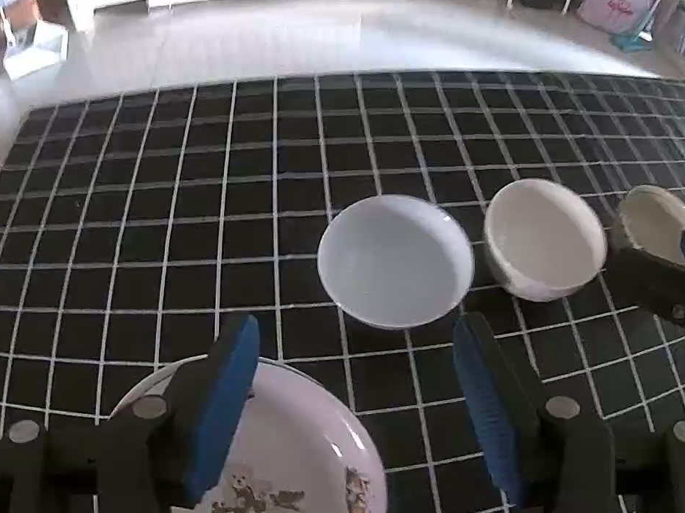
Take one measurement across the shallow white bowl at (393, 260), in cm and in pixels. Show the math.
Real size ≈ 12.0 cm
Edges: (316, 262), (474, 262)
Size in pixels = 474 - 316 = 158 px
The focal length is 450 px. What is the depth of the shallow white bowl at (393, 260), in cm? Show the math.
Depth = focal length × real size / size in pixels = 450 × 12.0 / 158 = 34.2 cm
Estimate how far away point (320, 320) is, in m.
0.35
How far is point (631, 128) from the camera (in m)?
0.54
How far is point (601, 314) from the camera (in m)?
0.36
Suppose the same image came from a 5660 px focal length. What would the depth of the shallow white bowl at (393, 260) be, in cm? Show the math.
Depth = focal length × real size / size in pixels = 5660 × 12.0 / 158 = 429.9 cm
